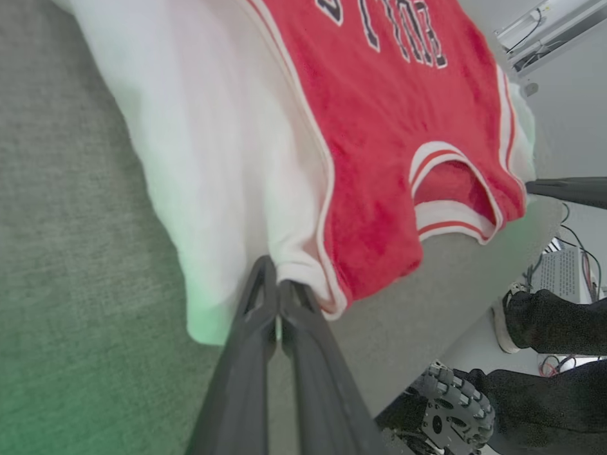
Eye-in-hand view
| dist the spot at pixel column 267, row 157 to the garment near column 376, row 122 (centimetres) | 7 |
| which nearer the spot at pixel column 329, row 160 or the spot at pixel column 560, row 389 | spot at pixel column 329, row 160 |
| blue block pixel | No blue block in this image. |
